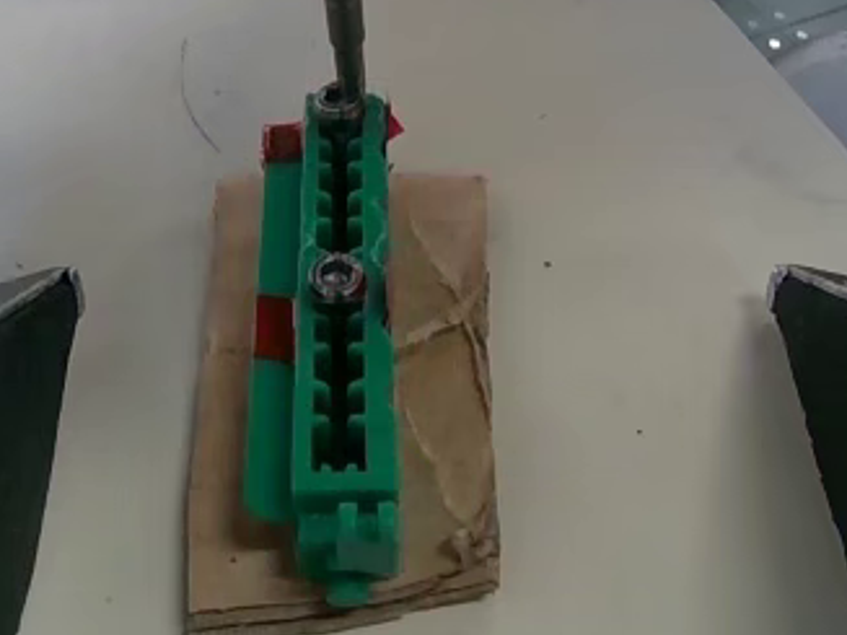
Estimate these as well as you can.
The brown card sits 3in from the camera.
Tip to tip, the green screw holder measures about 2in.
